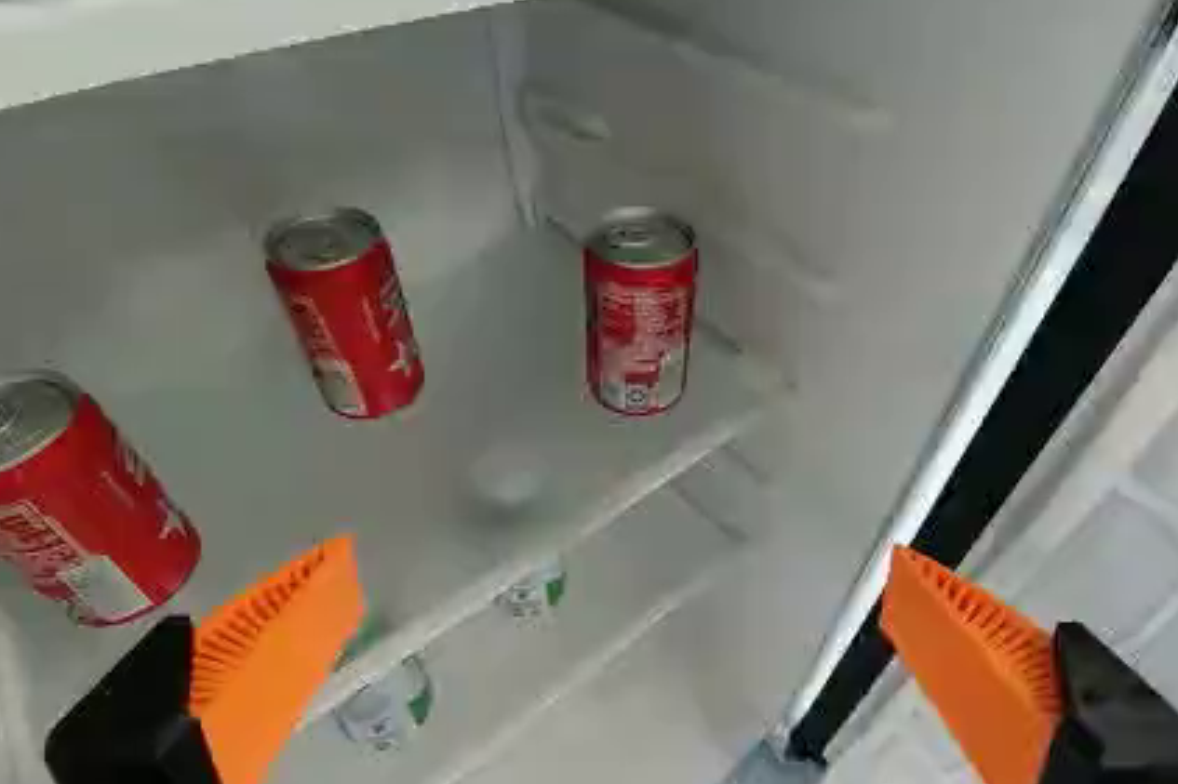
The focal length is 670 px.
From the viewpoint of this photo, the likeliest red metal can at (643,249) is 0.318 m away.
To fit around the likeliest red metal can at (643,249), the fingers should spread 0.053 m.
